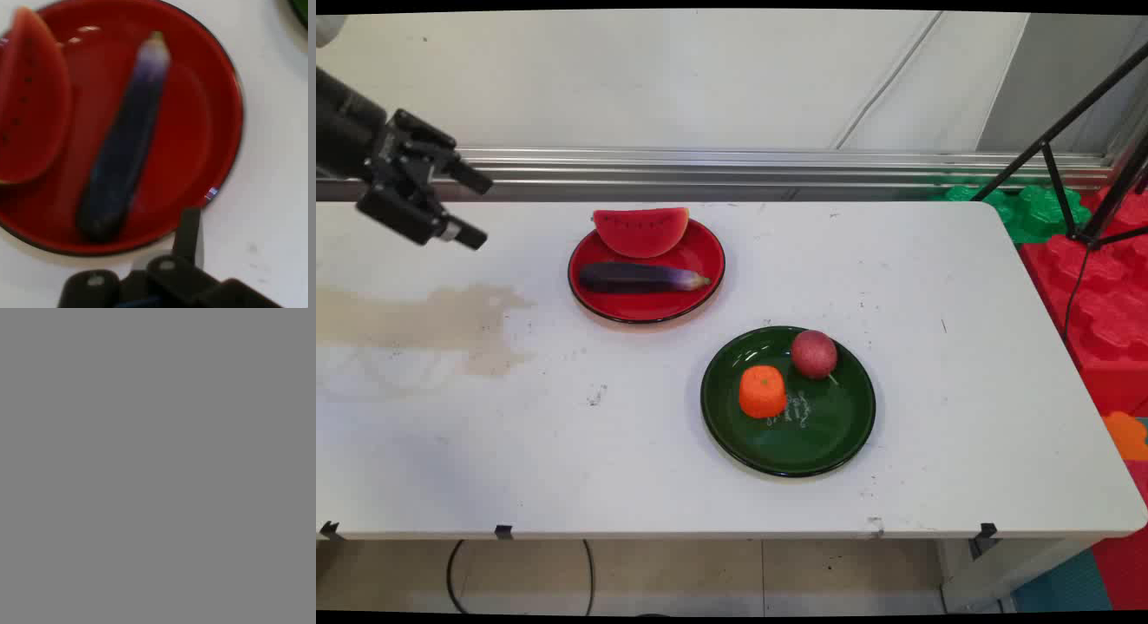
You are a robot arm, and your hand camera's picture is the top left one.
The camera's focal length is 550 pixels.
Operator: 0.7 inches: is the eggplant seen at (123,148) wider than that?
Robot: yes
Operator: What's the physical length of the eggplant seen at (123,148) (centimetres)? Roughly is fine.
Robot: 18 centimetres
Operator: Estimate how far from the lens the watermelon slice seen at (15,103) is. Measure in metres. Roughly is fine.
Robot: 0.43 metres
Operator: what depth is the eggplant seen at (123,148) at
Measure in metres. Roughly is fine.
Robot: 0.45 metres
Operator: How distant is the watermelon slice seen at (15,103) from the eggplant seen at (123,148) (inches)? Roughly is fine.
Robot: 4 inches
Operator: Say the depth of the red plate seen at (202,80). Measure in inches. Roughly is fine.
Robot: 20 inches
